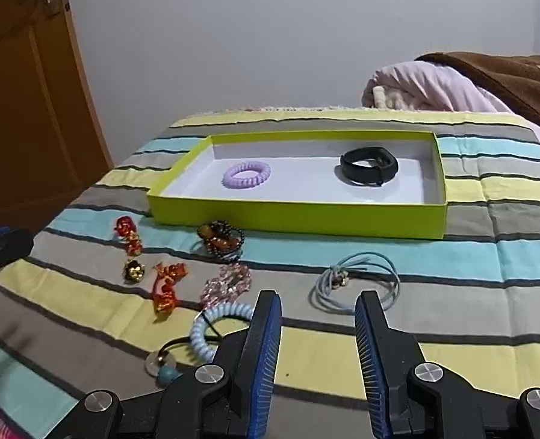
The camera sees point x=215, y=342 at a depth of 0.238 m.
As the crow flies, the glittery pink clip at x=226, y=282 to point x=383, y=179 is 0.184 m.
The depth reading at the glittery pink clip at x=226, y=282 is 0.284 m.
